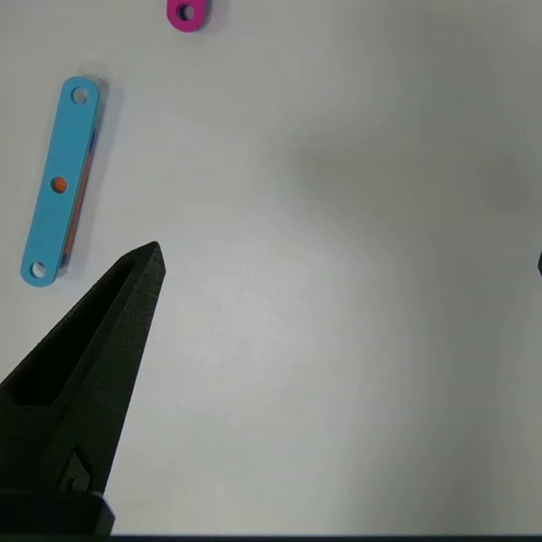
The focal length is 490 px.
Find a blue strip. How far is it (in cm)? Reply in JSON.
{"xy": [74, 123], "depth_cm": 26.7}
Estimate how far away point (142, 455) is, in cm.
31.0
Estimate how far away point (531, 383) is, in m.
0.30
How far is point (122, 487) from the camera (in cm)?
31.3
